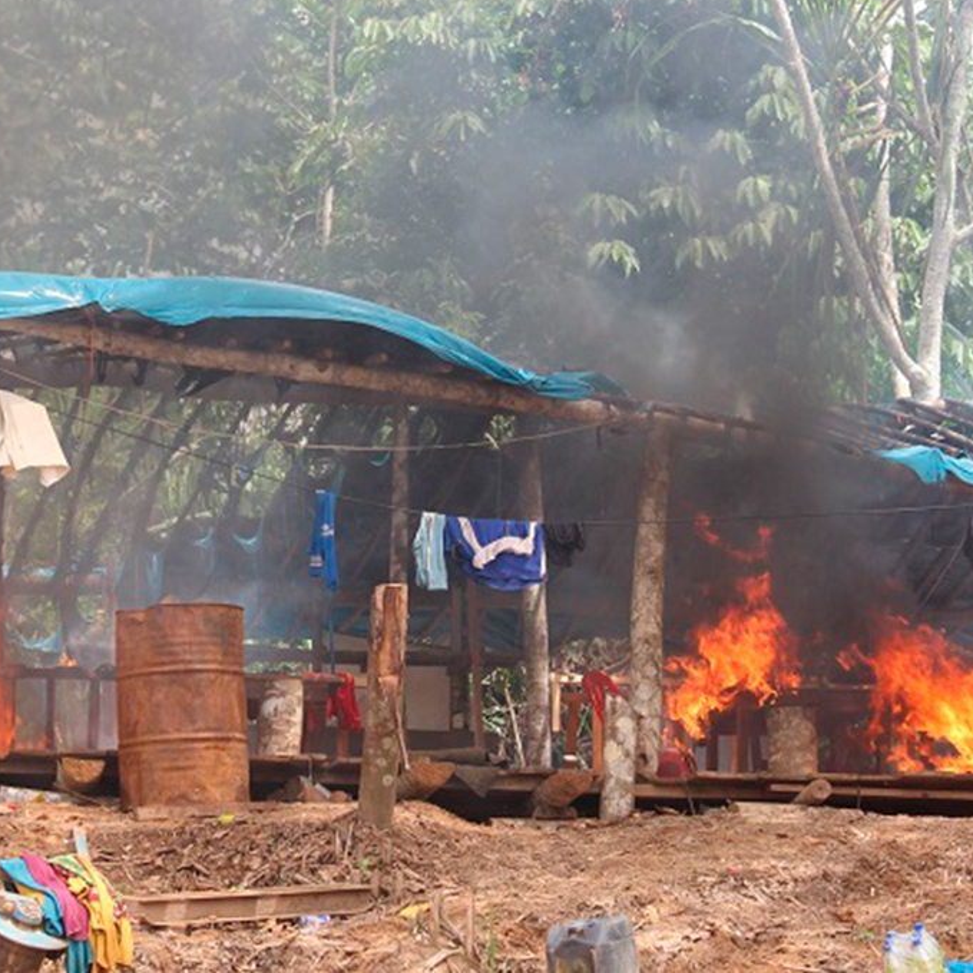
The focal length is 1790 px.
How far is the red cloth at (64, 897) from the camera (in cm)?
674.6
